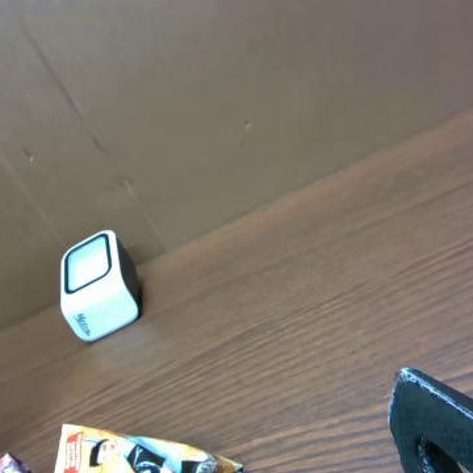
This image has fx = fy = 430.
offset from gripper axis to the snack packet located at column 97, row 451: Left 57 mm, down 178 mm.
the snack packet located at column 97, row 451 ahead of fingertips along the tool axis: 125 mm.
